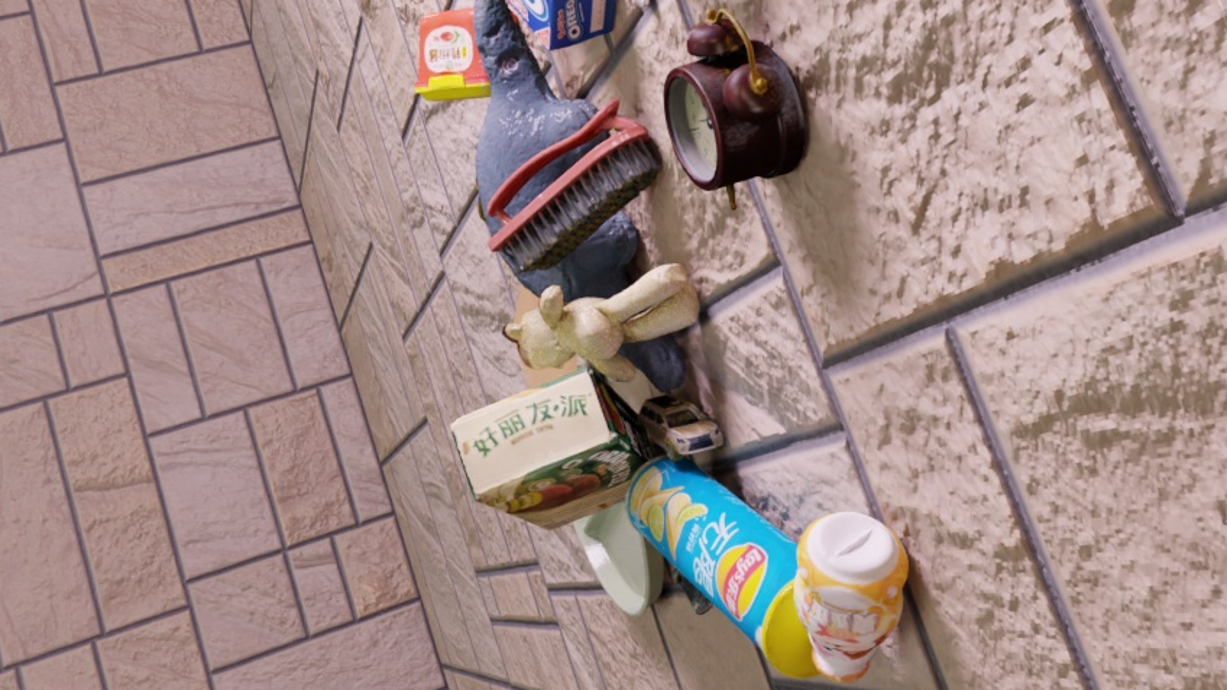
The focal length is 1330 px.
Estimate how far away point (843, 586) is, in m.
0.75
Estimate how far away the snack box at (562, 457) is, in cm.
103.6
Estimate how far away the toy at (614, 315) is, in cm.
98.5
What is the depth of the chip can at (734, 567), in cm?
92.1
